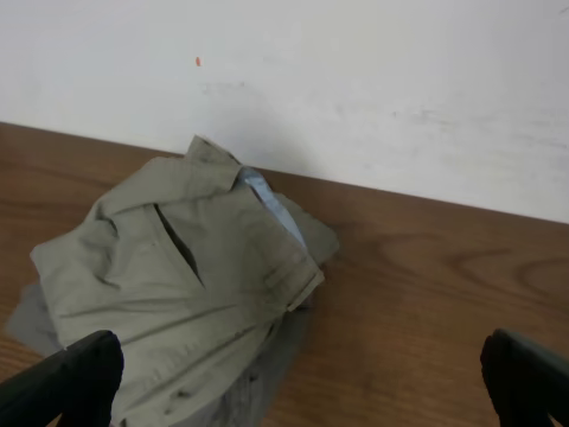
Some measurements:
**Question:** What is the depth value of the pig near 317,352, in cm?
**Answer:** No pig in view

